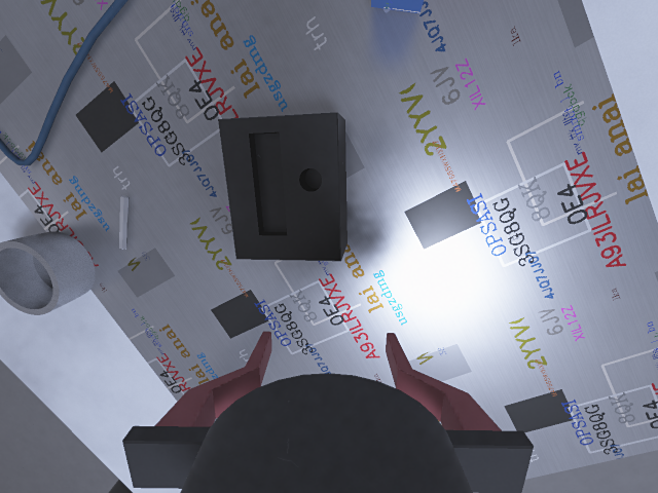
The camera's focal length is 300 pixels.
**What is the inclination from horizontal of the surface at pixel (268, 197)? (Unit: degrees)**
0°.

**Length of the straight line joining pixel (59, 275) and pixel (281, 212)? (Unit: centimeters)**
16 cm.

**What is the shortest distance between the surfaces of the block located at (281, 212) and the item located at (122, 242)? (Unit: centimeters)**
9 cm.

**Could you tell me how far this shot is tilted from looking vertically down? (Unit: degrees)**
19°.

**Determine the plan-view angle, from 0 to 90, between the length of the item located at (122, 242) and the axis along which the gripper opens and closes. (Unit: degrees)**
76°.

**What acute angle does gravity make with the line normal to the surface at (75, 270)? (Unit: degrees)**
88°.

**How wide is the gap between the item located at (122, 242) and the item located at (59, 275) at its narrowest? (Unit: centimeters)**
3 cm.

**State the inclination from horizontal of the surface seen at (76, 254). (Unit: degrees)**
87°.

